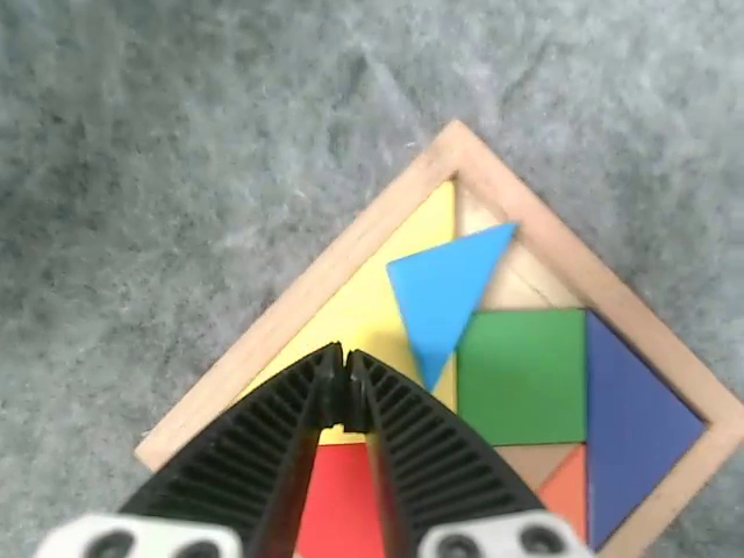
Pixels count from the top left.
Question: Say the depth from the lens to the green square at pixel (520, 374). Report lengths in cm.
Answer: around 14.7 centimeters

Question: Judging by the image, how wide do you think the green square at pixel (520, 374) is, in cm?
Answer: around 3.6 centimeters

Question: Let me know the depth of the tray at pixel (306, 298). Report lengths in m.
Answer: around 0.142 meters

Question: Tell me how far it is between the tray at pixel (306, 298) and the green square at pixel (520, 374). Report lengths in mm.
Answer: around 63 millimeters

